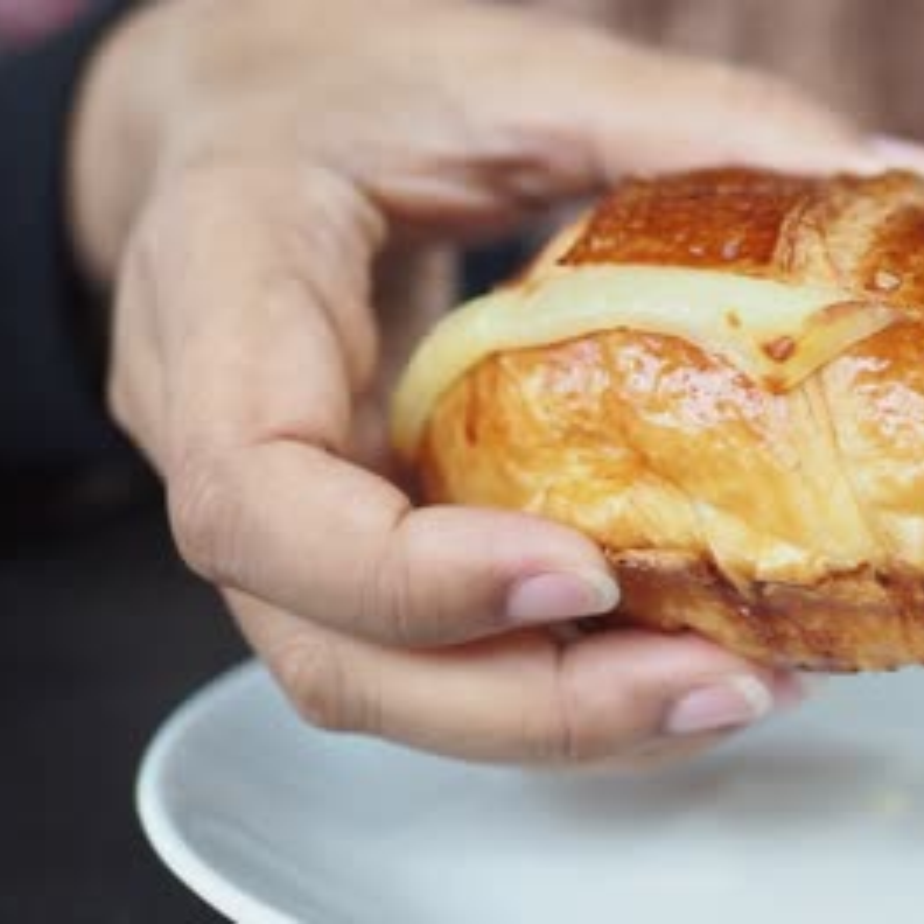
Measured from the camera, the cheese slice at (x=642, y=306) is 35.2 cm away.
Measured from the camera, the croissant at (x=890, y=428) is 33.8 cm away.
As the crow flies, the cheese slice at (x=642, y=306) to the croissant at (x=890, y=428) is 3.5 cm.
